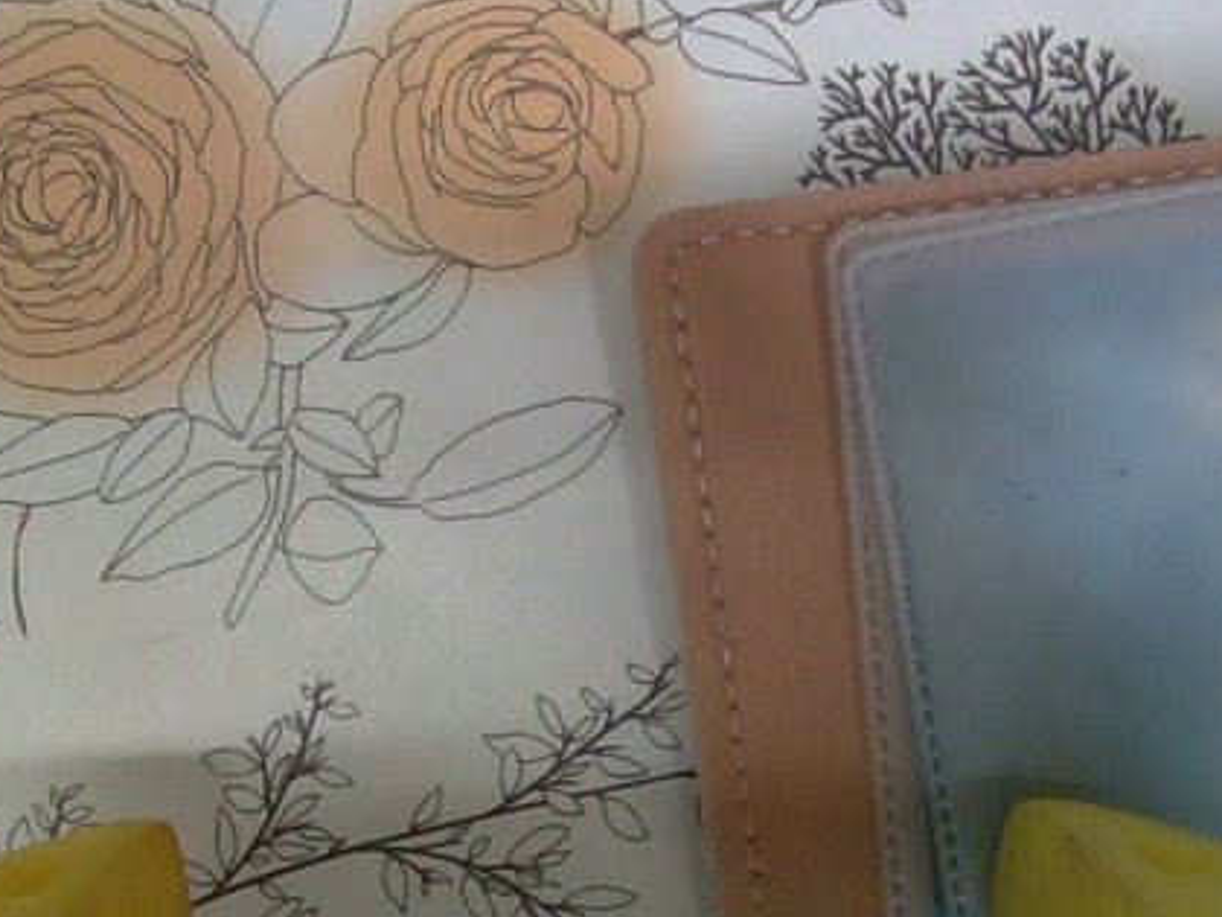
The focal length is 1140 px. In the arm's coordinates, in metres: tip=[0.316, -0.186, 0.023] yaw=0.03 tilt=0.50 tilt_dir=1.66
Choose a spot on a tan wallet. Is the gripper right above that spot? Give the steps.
Tan wallet: at (804, 737)
Spot straight below the gripper: (595, 838)
Offset right in the image ≈ 0.018 m
Offset up in the image ≈ 0.009 m
Image right, in the arm's axes = (cos(yaw), sin(yaw)) = (cos(0.03), sin(0.03)) = (1.000, 0.030)
Image up, in the arm's axes = (-sin(yaw), cos(yaw)) = (-0.030, 1.000)
Move = offset right * image right + offset up * image up = 0.018 * (1.000, 0.030) + 0.009 * (-0.030, 1.000) = (0.018, 0.010) m
Target = tip + move = (0.316, -0.186) + (0.018, 0.010) = (0.334, -0.176) m
Length of the move = sqrt(0.018^2 + 0.010^2) = 0.021 m
Lined up (within 0.02 m)? 0.021 >= 0.02, so no
